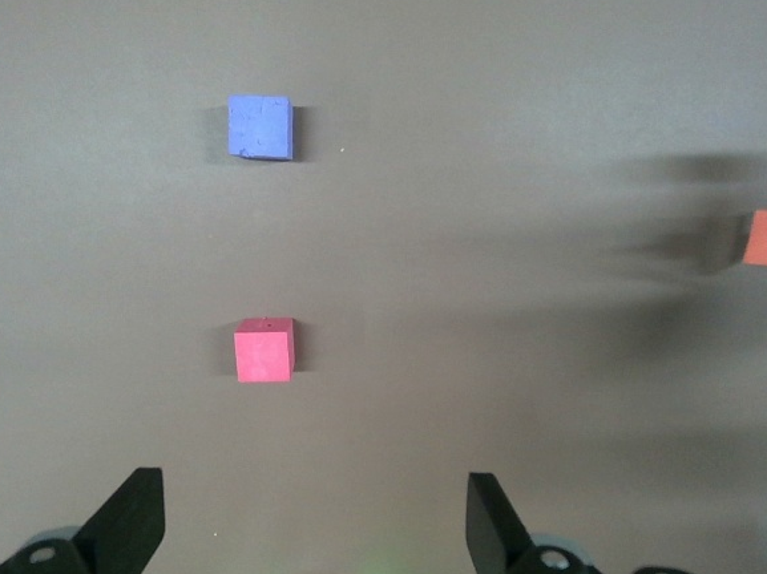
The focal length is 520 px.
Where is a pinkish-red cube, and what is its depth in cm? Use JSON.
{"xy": [262, 338], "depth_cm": 57.7}
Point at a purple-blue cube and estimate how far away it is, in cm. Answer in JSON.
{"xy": [259, 118], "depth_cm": 52.3}
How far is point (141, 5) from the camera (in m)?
0.548
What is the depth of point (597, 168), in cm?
59.6
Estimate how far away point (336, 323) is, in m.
0.634
